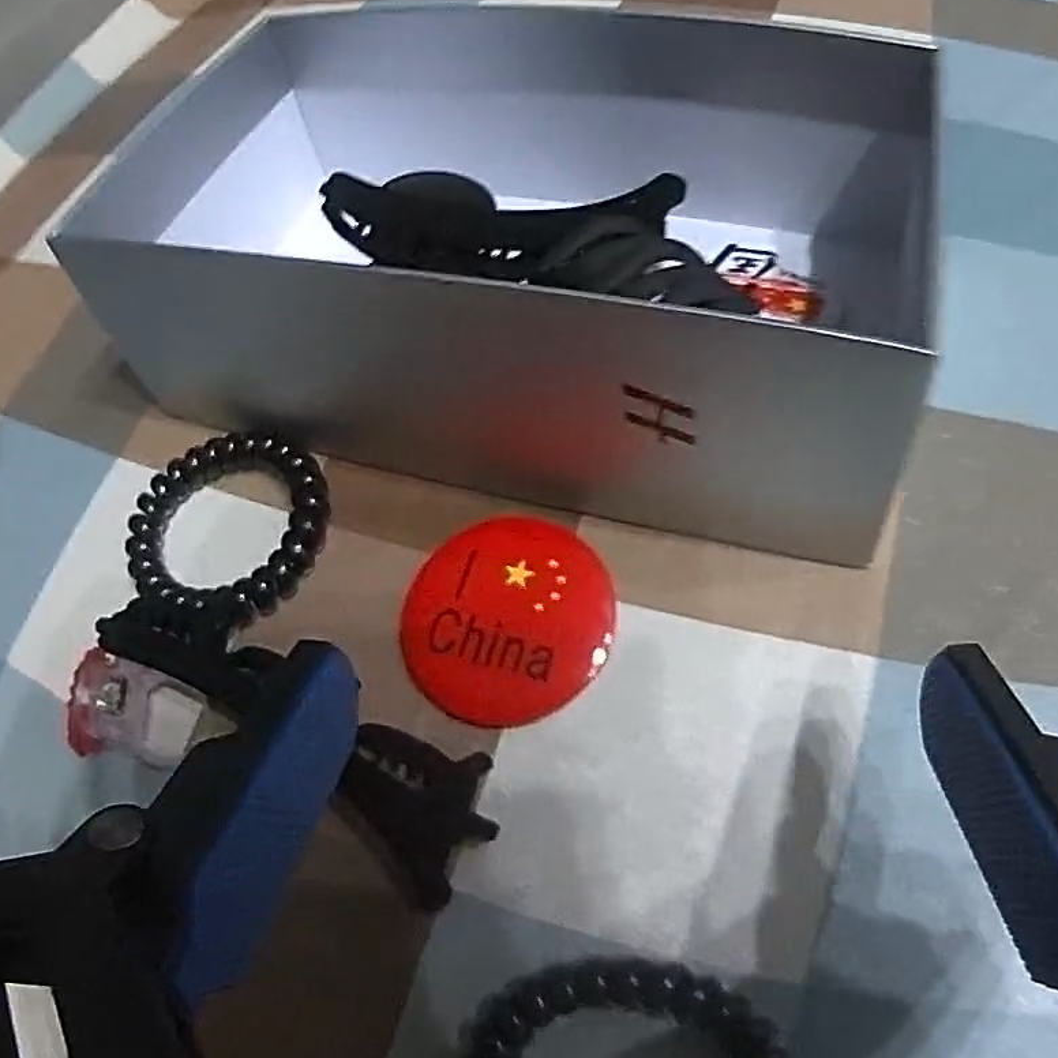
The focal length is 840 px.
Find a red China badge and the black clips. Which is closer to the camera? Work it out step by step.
Red China badge: at (509, 621), depth: about 15.4 cm
Black clips: at (513, 236), depth: about 17.8 cm
Depths: 15.4 < 17.8
Answer: red China badge
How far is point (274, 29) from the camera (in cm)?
20.3
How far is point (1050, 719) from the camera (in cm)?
14.0
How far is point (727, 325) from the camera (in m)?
0.12
